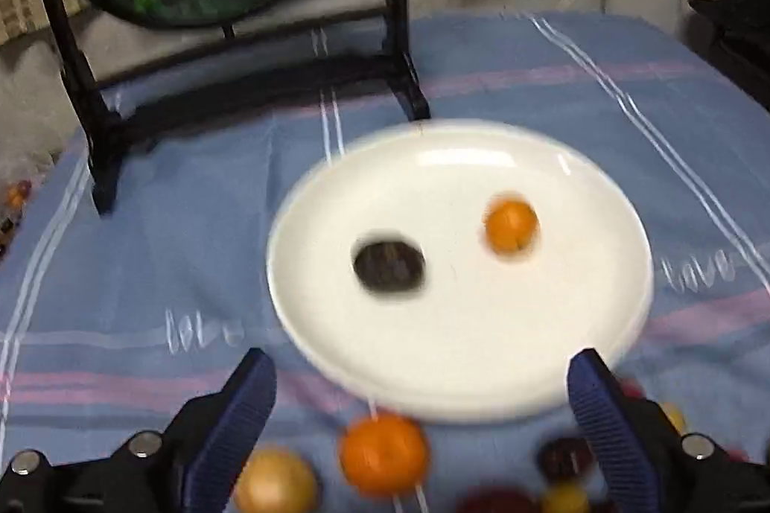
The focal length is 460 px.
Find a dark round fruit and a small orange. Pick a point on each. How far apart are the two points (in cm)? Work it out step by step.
Dark round fruit: pixel (389, 263), depth ≈ 28.6 cm
Small orange: pixel (510, 225), depth ≈ 29.5 cm
Offset in the image plane ≈ 8.2 cm
Depth offset = 29.5 - 28.6 = 0.9 cm
Straight-line distance = sqrt(offset in the image plane^2 + depth offset^2) = sqrt(8.2^2 + 0.9^2) = 8.2 cm
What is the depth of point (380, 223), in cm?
33.9
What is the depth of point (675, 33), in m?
1.174
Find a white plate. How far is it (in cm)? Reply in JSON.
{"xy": [569, 175], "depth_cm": 34.7}
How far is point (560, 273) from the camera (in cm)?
30.2
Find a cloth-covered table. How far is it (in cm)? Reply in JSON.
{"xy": [754, 147], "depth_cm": 39.0}
